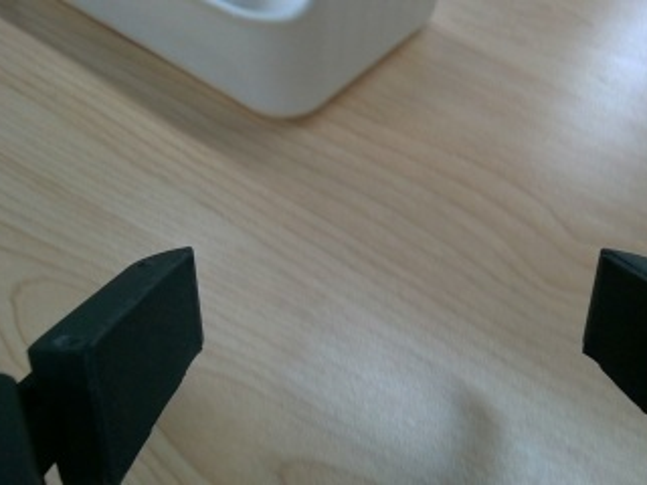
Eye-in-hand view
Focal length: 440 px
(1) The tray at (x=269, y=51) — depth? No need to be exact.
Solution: 15 centimetres
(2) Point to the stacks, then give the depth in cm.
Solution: I'd need a view that shows the stacks, and this one doesn't.
